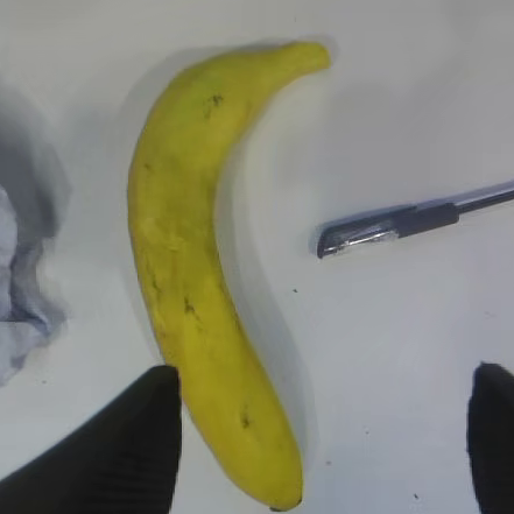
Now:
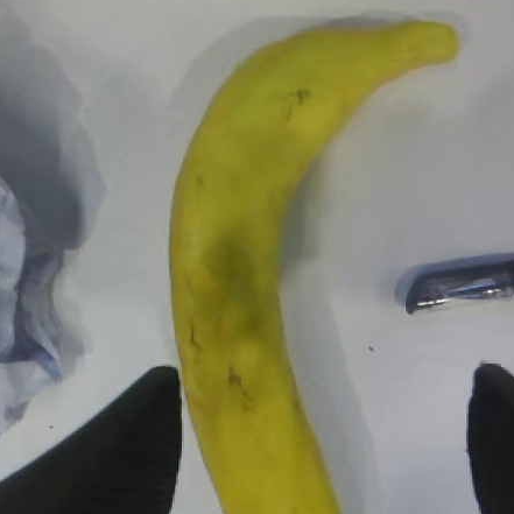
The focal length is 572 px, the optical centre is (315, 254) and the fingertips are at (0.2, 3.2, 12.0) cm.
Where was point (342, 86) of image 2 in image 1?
[246, 92]
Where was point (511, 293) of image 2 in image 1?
[393, 235]
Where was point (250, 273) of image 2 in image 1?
[194, 230]
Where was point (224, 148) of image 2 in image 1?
[163, 141]
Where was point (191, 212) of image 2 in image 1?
[144, 190]
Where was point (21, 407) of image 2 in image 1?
[21, 359]
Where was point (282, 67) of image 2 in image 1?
[201, 81]
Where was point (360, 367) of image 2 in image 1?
[288, 305]
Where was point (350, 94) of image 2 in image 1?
[253, 97]
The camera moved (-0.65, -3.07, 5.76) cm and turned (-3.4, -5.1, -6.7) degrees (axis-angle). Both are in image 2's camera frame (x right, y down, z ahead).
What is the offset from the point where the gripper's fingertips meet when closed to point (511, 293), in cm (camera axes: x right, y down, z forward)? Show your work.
Match in image 1: (393, 235)
Lens distortion: small
Corrected for the turn = (393, 235) rotated by (3.4, 5.1, 6.7) degrees = (450, 213)
Disparity in y = 213 - 293 = -80 px
Pixels from centre = 213 - 254 = -41 px
Depth = (focal length × move down - pixels from centre × move ahead) / disparity = (572 × (-3.07) - (-41) × 5.76) / (-80) = (-1756.04 - (-236.16)) / (-80) = -1519.88 / (-80) = 19.0 cm
Right of the camera = (x - centre x) × depth / focal length = (511 - 315) × 19.0 / 572 = 6.5 cm
Down from the camera = (y - centre y) × depth / focal length = (293 - 254) × 19.0 / 572 = 1.3 cm
Offset = (right, down, depth) - fingertips = (6.5, 1.3, 19.0) - (0.2, 3.2, 12.0) = (6.3, -1.9, 7.0) cm
Between the fingers? no
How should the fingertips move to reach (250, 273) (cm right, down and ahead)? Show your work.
Match in image 1: (194, 230)
Lens distortion: small
Corrected for the turn = (194, 230) rotated by (3.4, 5.1, 6.7) degrees = (251, 186)
Disparity in y = 186 - 273 = -87 px
Pixels from centre = 186 - 254 = -68 px
Depth = (focal length × move down - pixels from centre × move ahead) / disparity = (572 × (-3.07) - (-68) × 5.76) / (-87) = (-1756.04 - (-391.68)) / (-87) = -1364.36 / (-87) = 15.7 cm
Right of the camera = (x - centre x) × depth / focal length = (250 - 315) × 15.7 / 572 = -1.8 cm
Down from the camera = (y - centre y) × depth / focal length = (273 - 254) × 15.7 / 572 = 0.5 cm
Offset = (right, down, depth) - fingertips = (-1.8, 0.5, 15.7) - (0.2, 3.2, 12.0) = (-2.0, -2.7, 3.7) cm
Between the fingers? no
